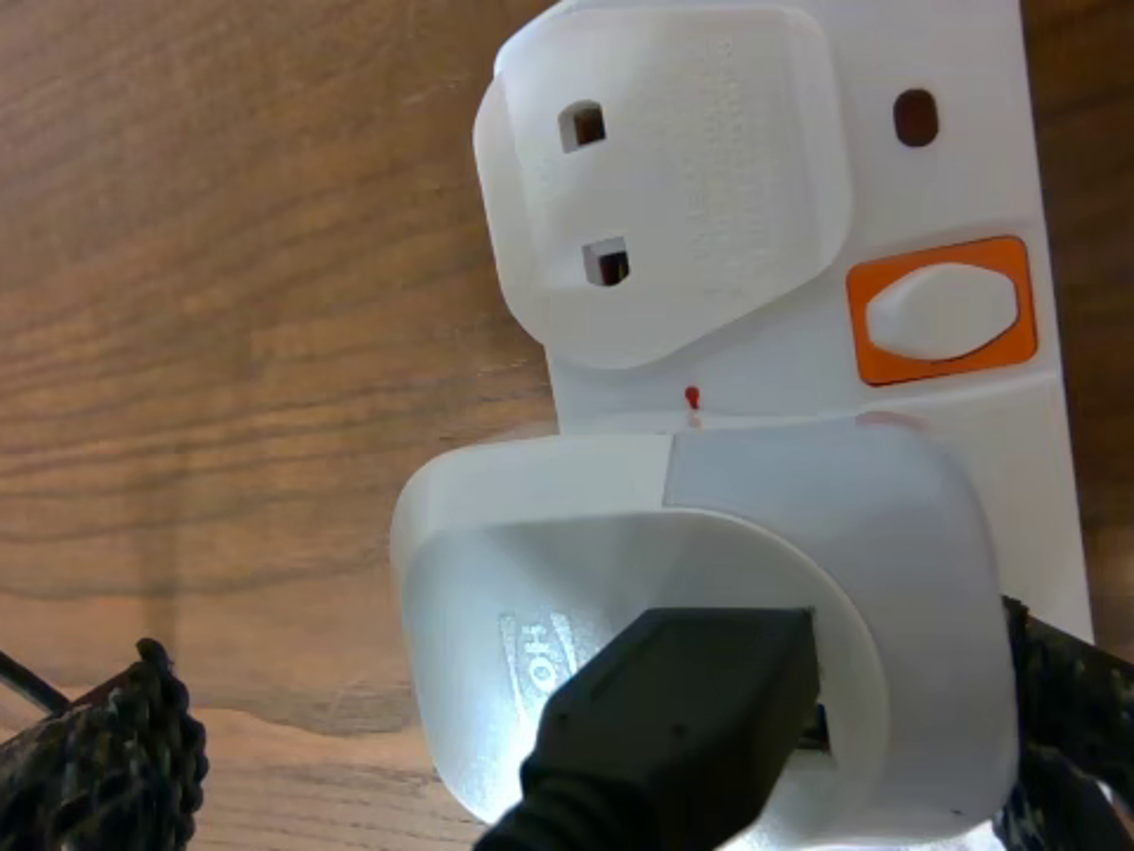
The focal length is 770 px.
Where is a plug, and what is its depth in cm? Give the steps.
Location: (660, 145)
Opposite edges: (485, 205), (843, 142)
Size in pixels = sqrt((843 - 485)^2 + (205 - 142)^2) = 364 px
Real size ≈ 4.6 cm
Depth = focal length * real size / size in pixels = 770 * 4.6 / 364 = 9.7 cm
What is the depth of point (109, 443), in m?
0.191
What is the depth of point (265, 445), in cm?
17.1
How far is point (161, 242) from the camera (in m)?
0.173
